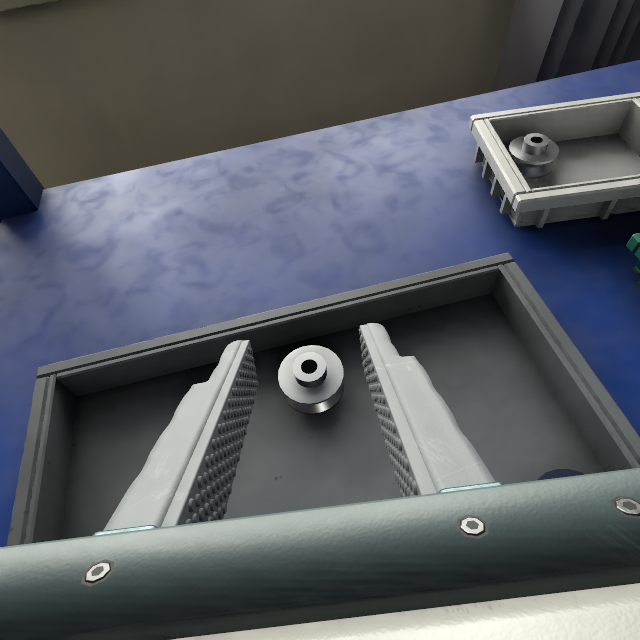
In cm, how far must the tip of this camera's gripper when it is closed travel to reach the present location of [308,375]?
4.8

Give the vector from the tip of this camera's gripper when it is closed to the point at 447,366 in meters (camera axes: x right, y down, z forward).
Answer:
(0.086, 0.012, 0.068)

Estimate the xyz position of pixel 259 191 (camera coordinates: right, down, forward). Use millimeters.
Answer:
(-56, -119, 403)

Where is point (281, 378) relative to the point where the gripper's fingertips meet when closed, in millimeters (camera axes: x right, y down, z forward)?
(-18, 18, 55)

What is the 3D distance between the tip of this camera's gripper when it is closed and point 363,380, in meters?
0.08

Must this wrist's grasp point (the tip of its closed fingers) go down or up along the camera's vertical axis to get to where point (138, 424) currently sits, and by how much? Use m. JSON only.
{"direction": "down", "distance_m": 0.048}

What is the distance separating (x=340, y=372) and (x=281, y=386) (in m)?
0.04

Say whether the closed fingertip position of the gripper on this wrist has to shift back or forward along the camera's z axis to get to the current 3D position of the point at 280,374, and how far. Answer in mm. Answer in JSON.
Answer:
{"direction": "forward", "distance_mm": 57}

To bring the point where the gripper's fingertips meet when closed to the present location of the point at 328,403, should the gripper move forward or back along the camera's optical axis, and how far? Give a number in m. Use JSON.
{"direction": "forward", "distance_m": 0.056}

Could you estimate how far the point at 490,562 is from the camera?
0.198 ft

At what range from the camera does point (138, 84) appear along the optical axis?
0.84 metres

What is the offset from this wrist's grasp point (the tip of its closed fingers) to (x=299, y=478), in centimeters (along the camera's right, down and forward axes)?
(-0.6, 7.2, 3.6)

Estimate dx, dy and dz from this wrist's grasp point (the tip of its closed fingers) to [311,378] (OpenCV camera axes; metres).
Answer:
(0.001, 0.017, 0.045)

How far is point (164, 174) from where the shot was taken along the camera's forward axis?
1.418 feet

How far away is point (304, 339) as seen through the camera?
0.30 m

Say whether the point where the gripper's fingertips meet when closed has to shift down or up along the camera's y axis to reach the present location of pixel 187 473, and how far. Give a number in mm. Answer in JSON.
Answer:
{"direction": "down", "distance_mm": 21}

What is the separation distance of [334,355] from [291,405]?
0.04 metres

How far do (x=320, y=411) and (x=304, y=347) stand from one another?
0.04 metres

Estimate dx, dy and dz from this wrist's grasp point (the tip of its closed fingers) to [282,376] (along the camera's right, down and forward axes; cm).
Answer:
(-1.7, 1.7, 5.6)

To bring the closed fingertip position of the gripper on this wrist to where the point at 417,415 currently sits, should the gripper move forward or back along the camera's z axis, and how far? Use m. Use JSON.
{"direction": "back", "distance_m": 0.089}
